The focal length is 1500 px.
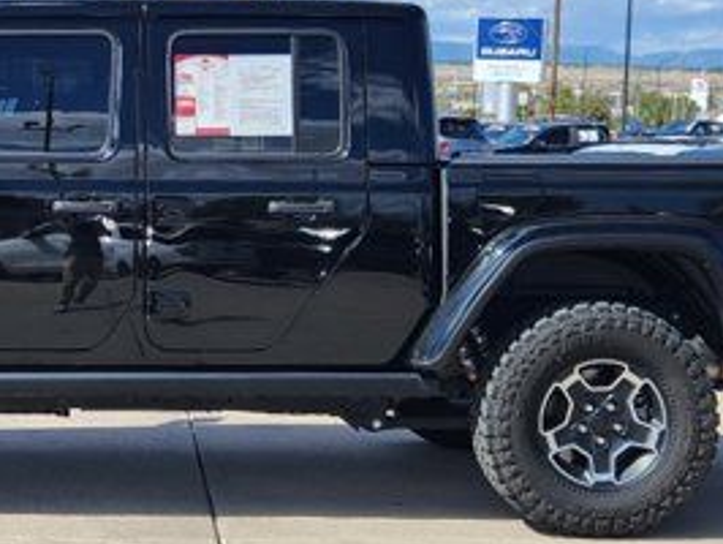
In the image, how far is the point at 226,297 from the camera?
546 cm

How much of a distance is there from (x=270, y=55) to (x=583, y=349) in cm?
157

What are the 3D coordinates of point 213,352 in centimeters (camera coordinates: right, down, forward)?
(-54, 30, 553)

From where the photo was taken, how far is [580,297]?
5996mm

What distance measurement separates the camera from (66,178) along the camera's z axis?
5352 millimetres

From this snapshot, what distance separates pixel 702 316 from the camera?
238 inches

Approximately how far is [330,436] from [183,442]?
30.3 inches

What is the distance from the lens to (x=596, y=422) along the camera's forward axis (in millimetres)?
5816

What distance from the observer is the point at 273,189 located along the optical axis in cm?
546

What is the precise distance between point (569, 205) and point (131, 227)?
5.24 feet

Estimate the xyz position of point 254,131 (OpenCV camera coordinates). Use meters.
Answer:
(-0.40, -0.52, 5.54)

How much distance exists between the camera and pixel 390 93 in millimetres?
5612

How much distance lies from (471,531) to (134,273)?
1643 mm

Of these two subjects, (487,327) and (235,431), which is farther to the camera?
(235,431)

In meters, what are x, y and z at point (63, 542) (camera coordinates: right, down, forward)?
(-1.07, 0.98, 5.37)

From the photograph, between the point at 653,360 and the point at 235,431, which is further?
the point at 235,431

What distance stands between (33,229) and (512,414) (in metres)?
1.87

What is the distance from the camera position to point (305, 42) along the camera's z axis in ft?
18.4

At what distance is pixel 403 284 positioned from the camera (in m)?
5.58

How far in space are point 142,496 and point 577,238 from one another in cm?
203

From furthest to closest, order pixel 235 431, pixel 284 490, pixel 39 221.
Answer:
pixel 235 431
pixel 284 490
pixel 39 221

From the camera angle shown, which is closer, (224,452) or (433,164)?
(433,164)

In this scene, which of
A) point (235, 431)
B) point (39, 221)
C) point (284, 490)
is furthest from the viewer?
point (235, 431)
